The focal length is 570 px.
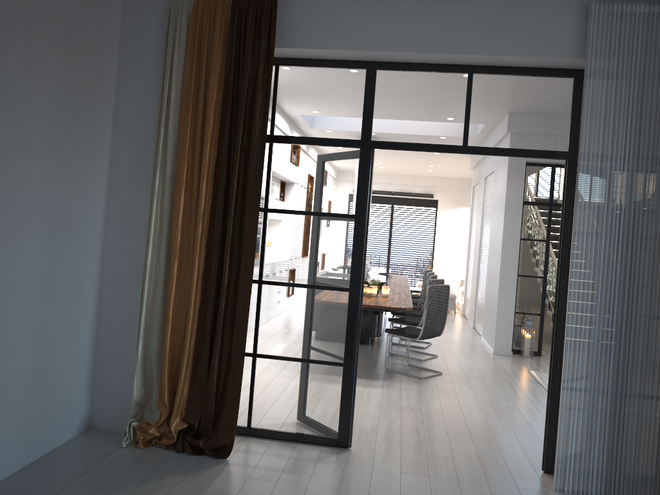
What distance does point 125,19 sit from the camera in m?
3.99

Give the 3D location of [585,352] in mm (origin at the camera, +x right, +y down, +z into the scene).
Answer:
(1578, 739, 3529)

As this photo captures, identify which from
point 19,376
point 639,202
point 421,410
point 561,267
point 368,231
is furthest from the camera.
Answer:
point 368,231

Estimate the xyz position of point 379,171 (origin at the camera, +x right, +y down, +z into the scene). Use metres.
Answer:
(1.39, -1.71, 16.12)

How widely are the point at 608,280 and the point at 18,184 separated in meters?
3.47

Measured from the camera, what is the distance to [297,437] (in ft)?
13.2

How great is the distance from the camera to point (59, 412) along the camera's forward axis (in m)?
3.62

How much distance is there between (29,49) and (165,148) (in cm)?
104

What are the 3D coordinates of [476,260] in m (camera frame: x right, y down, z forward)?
(2.68, 0.51, 10.44)

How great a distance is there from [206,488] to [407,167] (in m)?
12.1

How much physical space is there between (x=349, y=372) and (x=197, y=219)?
58.0 inches

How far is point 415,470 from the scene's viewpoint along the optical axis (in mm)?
3682

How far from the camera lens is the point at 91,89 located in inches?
145

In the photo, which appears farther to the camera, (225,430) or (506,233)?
(506,233)

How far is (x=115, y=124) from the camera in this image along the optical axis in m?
3.99

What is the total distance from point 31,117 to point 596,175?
10.9ft

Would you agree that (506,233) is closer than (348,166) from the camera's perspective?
No

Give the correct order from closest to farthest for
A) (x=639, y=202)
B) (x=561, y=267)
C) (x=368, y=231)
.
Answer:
(x=639, y=202) → (x=561, y=267) → (x=368, y=231)

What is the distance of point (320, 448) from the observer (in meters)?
3.94

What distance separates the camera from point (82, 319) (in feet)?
12.5

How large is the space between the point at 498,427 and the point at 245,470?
2.27 meters

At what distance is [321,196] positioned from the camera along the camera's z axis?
402 centimetres

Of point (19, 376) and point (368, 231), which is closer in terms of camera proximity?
point (19, 376)
